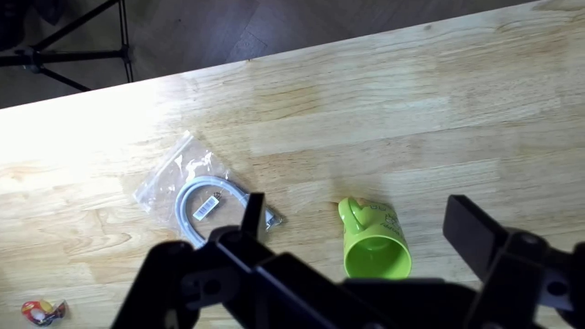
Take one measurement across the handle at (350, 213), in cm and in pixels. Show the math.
Real span ≈ 4.9 cm
Edges: (344, 198), (359, 232)
Apparent span = √((359 - 344)² + (232 - 198)²) = 37 px
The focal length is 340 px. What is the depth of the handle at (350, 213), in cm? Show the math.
Distance from the camera = focal length · real span / apparent span = 340 · 4.9 / 37 = 45.0 cm
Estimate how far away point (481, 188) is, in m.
0.477
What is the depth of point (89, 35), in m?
1.399
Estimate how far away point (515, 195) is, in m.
0.474
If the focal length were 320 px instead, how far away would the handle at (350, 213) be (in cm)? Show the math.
Distance from the camera = focal length · real span / apparent span = 320 · 4.9 / 37 = 42.4 cm
